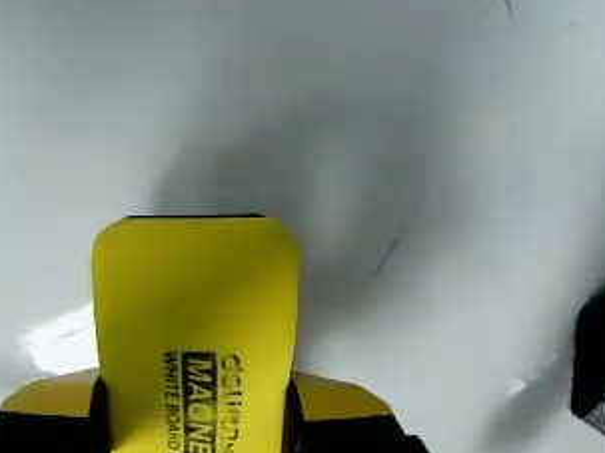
From where the picture was taken, the point at [406, 356] is about 16 centimeters away.
The camera is separated from the yellow eraser at [196, 308] by 9 centimeters.
The real-world distance between the yellow eraser at [196, 308] and the point at [444, 138] is approximately 12 centimeters.
The camera sees the point at [44, 50] at a depth of 12 centimeters.
Between the point at [48, 366] and the point at [226, 452], the greater distance from the camera belongs to the point at [48, 366].
